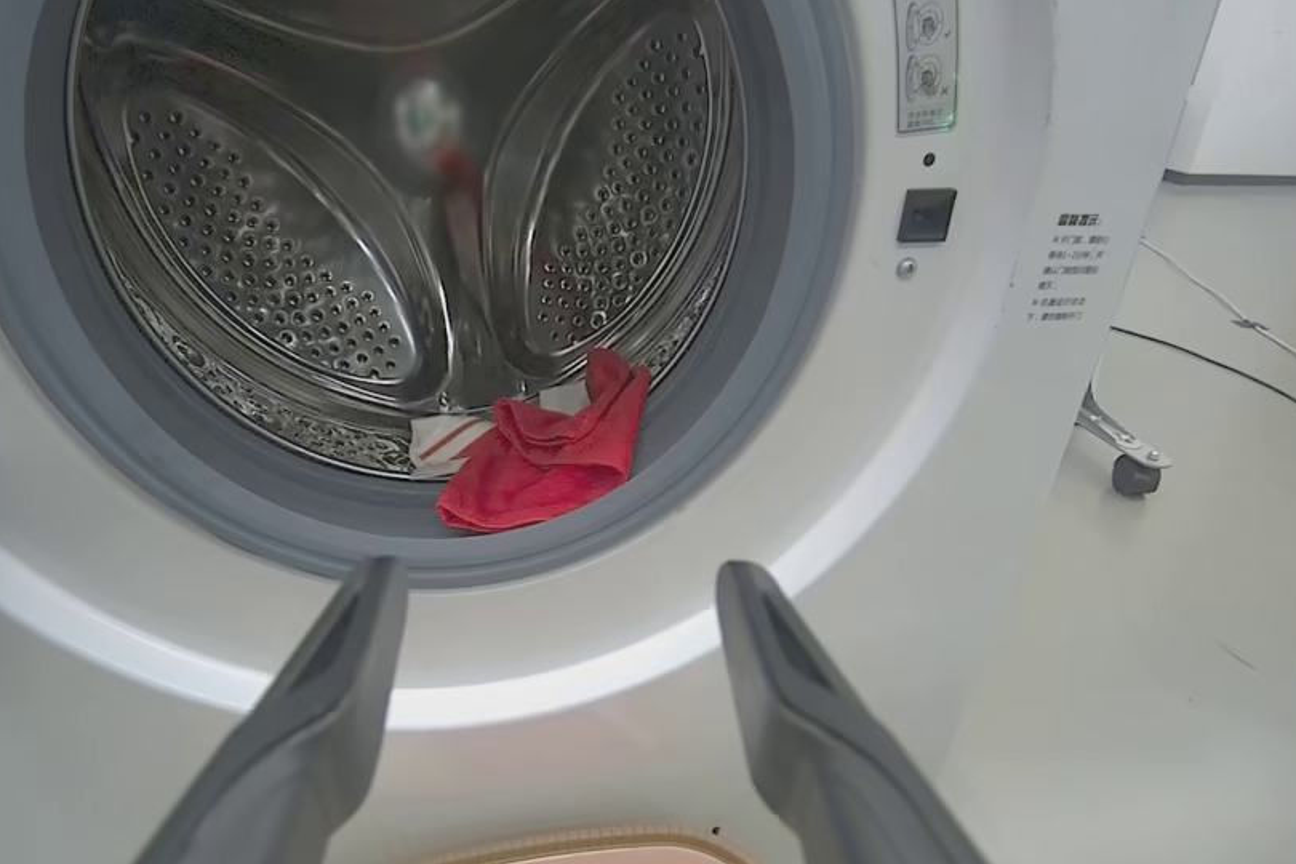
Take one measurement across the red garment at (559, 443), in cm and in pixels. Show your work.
Actual size ≈ 10.3 cm
Endpoints: (438, 508), (646, 397)
Size in pixels = sqrt((646 - 438)^2 + (508 - 397)^2) = 236 px
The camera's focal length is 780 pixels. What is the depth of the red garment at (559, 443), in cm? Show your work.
Depth = focal length * actual size / size in pixels = 780 * 10.3 / 236 = 34.0 cm
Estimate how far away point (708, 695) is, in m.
0.37
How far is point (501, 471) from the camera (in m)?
0.36
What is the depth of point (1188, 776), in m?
0.57
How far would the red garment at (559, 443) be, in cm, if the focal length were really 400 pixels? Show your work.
Depth = focal length * actual size / size in pixels = 400 * 10.3 / 236 = 17.5 cm
